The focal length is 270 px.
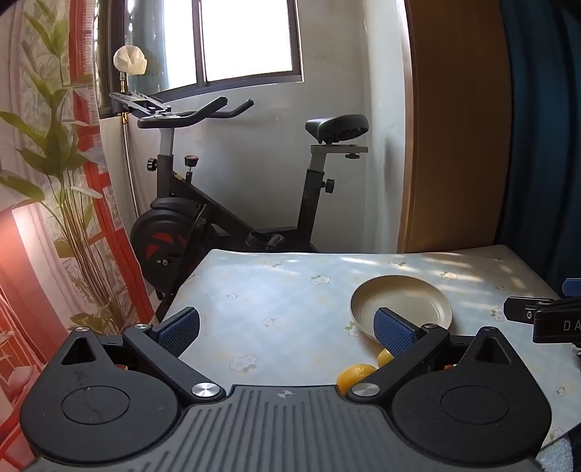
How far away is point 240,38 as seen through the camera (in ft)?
3.42

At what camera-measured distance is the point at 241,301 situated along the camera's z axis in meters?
0.55

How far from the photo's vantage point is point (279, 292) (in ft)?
1.86

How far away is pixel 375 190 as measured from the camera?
1044 mm

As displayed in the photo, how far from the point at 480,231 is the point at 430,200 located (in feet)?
0.70

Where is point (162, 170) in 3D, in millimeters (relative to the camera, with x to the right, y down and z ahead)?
(-483, -295, 956)

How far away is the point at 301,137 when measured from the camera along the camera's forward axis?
3.737 feet

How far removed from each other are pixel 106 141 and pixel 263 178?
0.80 m

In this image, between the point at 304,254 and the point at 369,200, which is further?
the point at 369,200

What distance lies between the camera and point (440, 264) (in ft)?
1.97

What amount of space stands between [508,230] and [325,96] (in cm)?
88.9

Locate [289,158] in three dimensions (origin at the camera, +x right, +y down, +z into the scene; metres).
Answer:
(0.014, -0.395, 1.189)

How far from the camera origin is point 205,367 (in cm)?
39.8

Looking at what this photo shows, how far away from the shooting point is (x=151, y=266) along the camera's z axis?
1.14 meters

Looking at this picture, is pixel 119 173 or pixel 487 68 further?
pixel 119 173

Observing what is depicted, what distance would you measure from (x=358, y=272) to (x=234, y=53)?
1.20 m

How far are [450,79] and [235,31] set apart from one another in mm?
1075

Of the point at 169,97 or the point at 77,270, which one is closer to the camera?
the point at 77,270

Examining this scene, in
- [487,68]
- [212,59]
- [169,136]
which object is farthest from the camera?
[212,59]

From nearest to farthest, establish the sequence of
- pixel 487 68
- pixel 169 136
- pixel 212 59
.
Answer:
pixel 487 68 < pixel 169 136 < pixel 212 59

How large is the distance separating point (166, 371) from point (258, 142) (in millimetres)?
1213

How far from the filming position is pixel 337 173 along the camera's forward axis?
3.949 feet

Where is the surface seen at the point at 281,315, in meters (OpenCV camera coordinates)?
(-0.009, 0.132, 0.502)
